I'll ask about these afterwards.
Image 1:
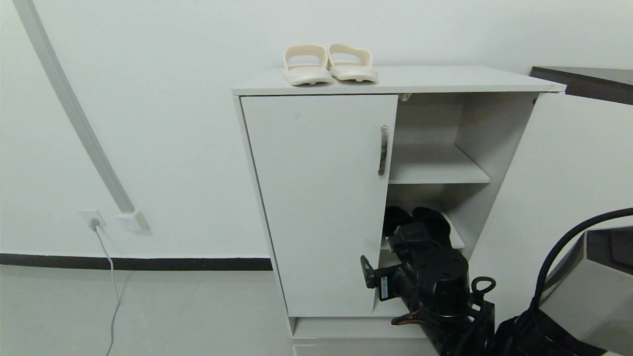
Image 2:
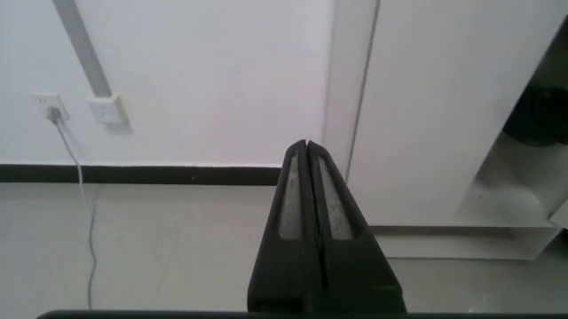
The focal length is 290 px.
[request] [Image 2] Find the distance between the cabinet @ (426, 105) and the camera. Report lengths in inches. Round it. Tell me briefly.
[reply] Approximately 20 inches.
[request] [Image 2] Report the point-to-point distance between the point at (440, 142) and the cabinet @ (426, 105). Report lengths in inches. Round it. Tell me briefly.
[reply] That's roughly 4 inches.
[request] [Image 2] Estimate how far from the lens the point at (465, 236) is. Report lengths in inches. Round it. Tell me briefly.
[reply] It's about 34 inches away.
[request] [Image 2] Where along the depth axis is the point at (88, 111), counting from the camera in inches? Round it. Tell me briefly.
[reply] About 33 inches from the camera.
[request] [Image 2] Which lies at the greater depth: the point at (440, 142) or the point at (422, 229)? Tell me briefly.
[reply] It's the point at (422, 229).
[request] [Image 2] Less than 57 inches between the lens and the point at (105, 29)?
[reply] yes
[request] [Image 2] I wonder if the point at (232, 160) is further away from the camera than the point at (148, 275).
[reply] yes
